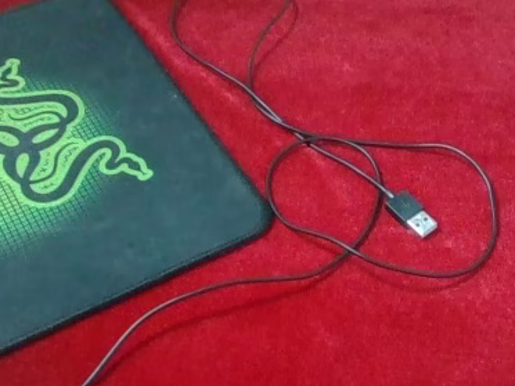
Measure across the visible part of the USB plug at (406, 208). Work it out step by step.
Physical size ~ 3.0 cm
Opposite edges: (394, 196), (430, 232)
Size in pixels = sqrt((430 - 394)**2 + (232 - 196)**2) = 51 px
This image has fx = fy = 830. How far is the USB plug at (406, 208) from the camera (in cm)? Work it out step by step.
Depth = focal length * physical size / size in pixels = 830 * 3.0 / 51 = 48.8 cm
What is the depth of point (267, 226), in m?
0.465
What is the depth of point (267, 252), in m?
0.455
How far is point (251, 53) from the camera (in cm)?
56.5
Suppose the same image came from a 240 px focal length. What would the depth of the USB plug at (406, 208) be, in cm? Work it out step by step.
Depth = focal length * physical size / size in pixels = 240 * 3.0 / 51 = 14.1 cm
